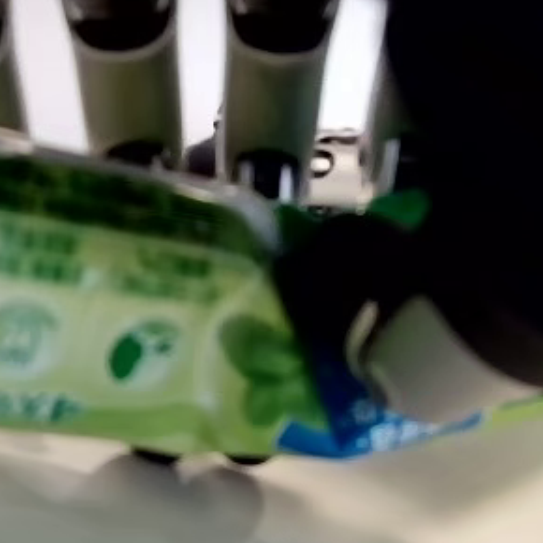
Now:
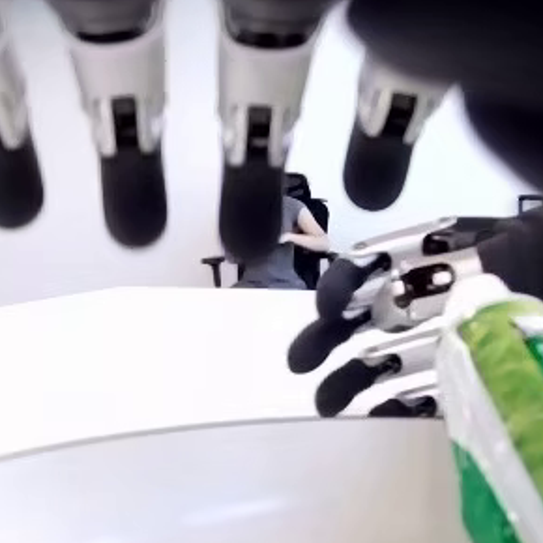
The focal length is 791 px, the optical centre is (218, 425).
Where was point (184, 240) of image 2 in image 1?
hidden
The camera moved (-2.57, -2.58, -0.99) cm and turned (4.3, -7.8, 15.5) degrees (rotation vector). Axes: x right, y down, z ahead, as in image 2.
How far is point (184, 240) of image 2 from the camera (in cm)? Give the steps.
In image 1: hidden, so can't triangulate
Depth ≈ 412.9 cm
